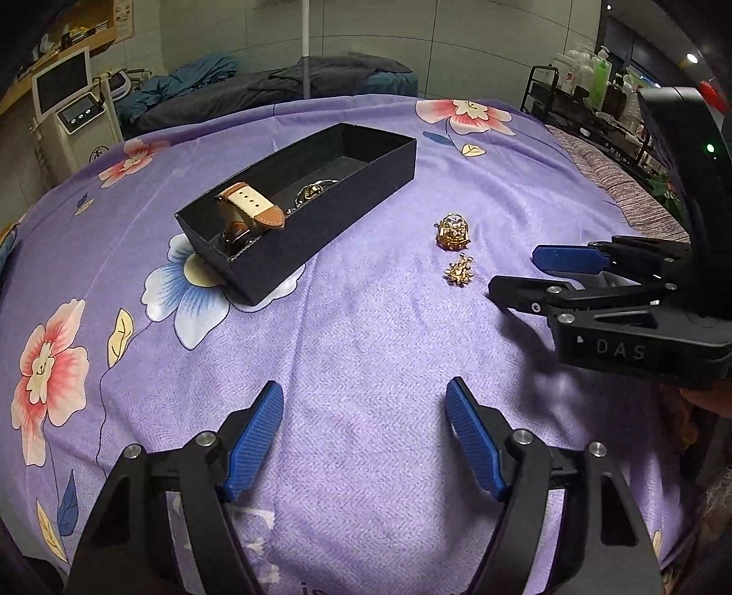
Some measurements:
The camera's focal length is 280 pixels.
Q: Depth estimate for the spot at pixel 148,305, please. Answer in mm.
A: About 168mm from the camera.
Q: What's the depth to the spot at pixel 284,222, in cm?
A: About 14.1cm from the camera.
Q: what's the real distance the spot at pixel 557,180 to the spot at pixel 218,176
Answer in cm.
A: Close to 41.2cm.
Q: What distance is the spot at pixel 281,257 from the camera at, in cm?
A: It's 16.7cm away.
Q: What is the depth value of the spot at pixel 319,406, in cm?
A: 12.6cm.
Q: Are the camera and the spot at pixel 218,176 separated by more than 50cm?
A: No
